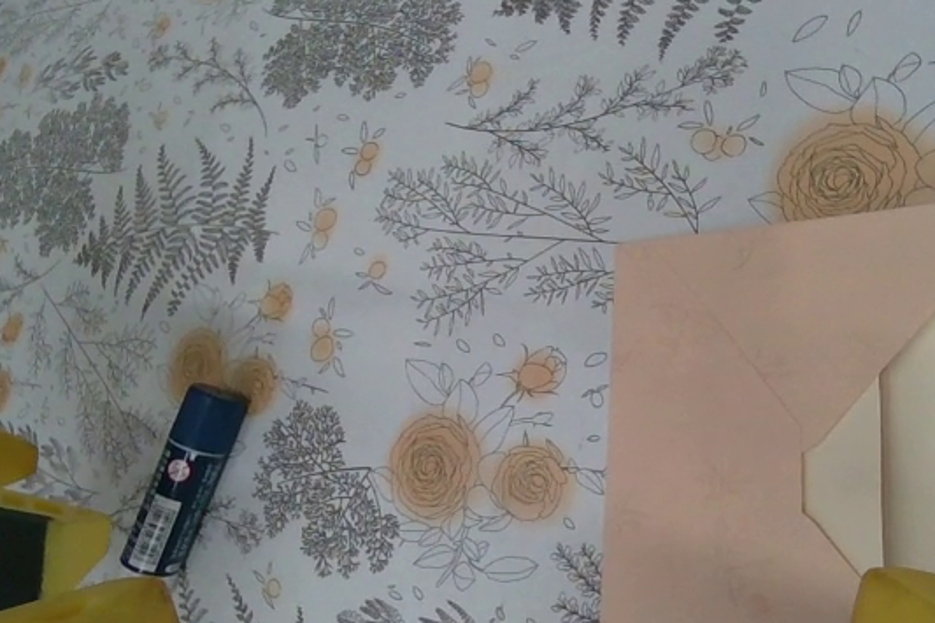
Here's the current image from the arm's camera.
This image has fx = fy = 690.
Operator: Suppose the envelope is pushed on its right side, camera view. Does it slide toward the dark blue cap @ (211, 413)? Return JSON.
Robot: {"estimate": "yes"}
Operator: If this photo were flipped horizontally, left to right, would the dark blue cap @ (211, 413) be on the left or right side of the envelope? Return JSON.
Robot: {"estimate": "right"}
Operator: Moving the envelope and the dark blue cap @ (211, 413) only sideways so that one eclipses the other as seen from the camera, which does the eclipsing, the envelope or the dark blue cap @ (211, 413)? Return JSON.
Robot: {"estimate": "the envelope"}
